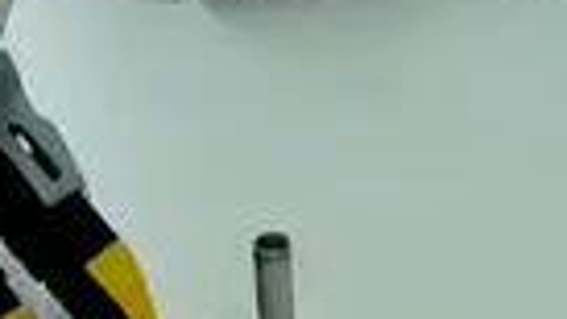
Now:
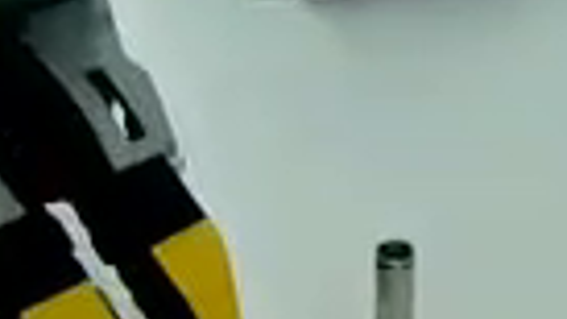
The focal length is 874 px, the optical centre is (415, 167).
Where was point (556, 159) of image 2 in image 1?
[453, 152]
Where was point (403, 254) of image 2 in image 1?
[280, 246]
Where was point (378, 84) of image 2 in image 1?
[278, 85]
